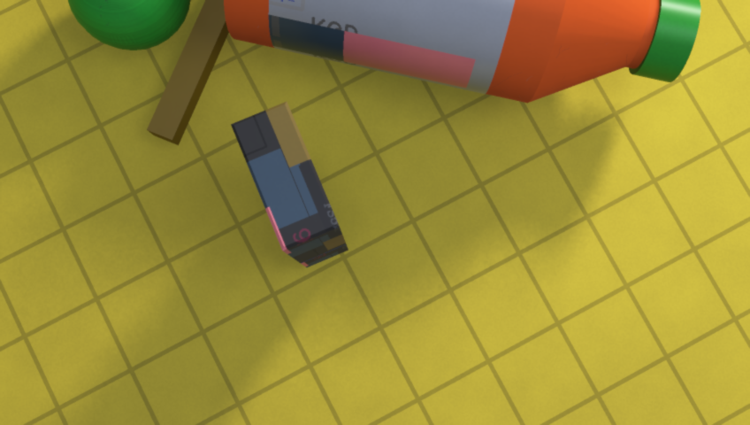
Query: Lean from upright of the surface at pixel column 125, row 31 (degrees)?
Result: 26
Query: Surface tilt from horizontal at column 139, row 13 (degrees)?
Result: 50
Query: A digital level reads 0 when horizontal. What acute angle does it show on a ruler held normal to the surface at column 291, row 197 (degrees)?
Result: 90
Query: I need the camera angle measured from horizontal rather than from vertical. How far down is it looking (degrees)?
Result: 83
